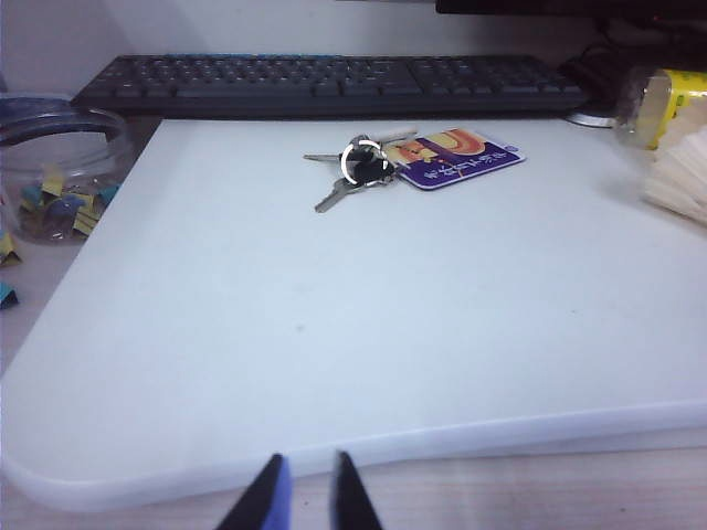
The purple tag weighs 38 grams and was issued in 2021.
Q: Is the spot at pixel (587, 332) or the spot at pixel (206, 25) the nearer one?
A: the spot at pixel (587, 332)
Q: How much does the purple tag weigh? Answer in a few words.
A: 38 grams
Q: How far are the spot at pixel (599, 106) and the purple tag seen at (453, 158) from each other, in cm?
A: 18.3 centimeters
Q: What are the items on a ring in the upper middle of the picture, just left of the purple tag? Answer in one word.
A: Keys
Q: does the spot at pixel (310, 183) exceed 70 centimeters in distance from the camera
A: no
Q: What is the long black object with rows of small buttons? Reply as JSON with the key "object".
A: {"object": "keyboard"}
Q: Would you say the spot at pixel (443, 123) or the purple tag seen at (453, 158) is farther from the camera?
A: the spot at pixel (443, 123)
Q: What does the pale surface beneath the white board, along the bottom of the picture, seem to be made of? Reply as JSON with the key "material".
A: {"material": "wood"}
